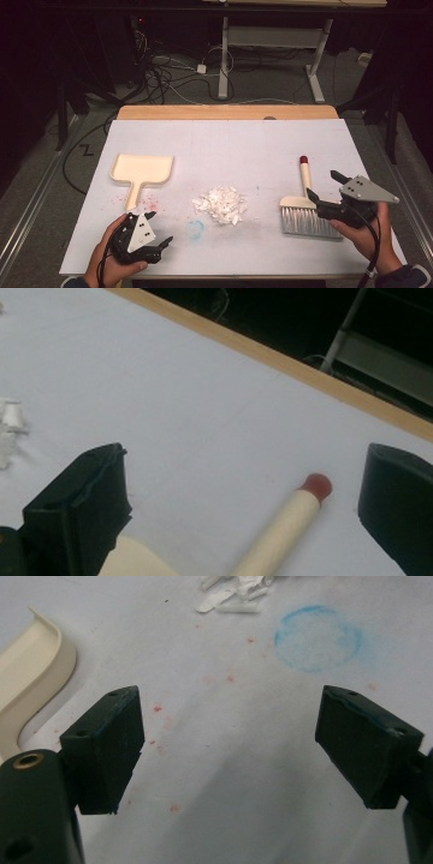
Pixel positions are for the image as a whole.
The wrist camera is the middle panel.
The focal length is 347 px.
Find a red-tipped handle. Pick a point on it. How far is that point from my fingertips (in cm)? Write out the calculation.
Where the fingertips would meet: pixel (243, 474), depth ~ 11.2 cm
Red-tipped handle: pixel (269, 549), depth ~ 22.3 cm
Forward = object depth - fingertip depth = 22.3 - 11.2 = 11.1 cm
Right of the fingertips ~ 2.6 cm
Down from the fingertips ~ 5.5 cm
Total distance = sqrt(forward**2 + right**2 + down**2) = sqrt(11.1**2 + 2.6**2 + 5.5**2) = 12.7 cm
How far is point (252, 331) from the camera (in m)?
1.917
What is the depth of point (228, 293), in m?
1.847
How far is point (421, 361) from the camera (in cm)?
142.9
